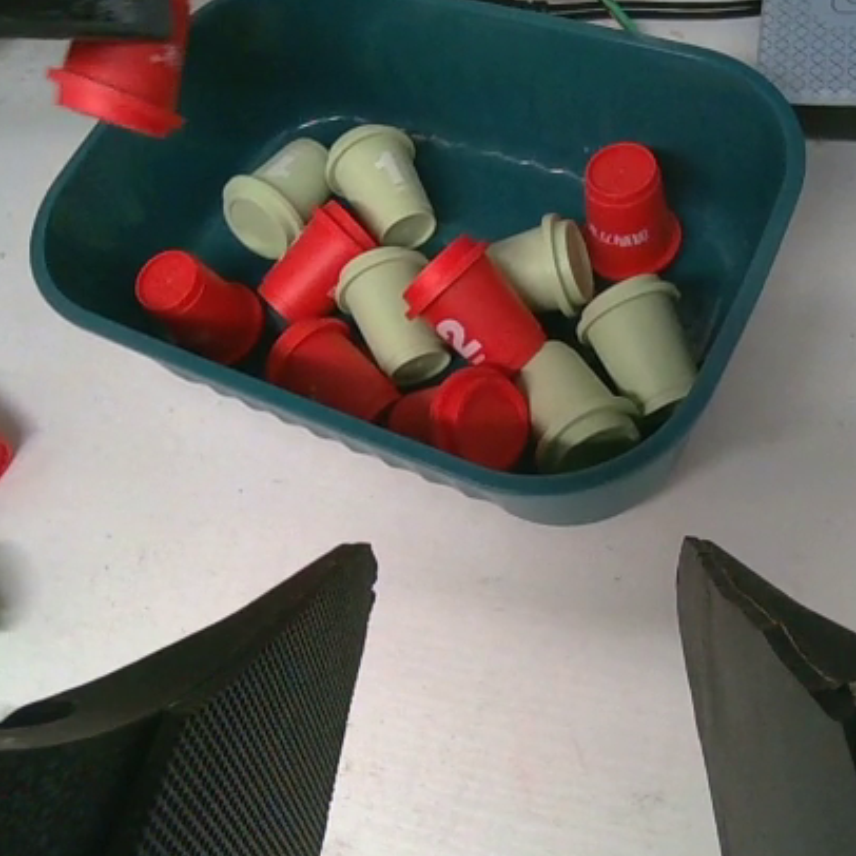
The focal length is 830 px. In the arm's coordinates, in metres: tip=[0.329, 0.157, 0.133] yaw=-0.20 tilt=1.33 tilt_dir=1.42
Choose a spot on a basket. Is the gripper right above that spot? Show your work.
Basket: at (751, 167)
Where the gripper would land: (583, 693)
Gap right in the picture ~ 0.068 m
Gap up in the picture ~ 0.163 m
Picture right, in the arm's axes = (cos(yaw), sin(yaw)) = (cos(-0.20), sin(-0.20)) = (0.980, -0.199)
Picture up, in the arm's axes = (-sin(yaw), cos(yaw)) = (0.199, 0.980)
Move = gap right * picture right + gap up * picture up = 0.068 * (0.980, -0.199) + 0.163 * (0.199, 0.980) = (0.099, 0.146) m
Target = tip + move = (0.329, 0.157) + (0.099, 0.146) = (0.428, 0.303) m
Length of the move = sqrt(0.099**2 + 0.146**2) = 0.176 m
Lined up (within 0.02 m)? 0.176 >= 0.02, so no
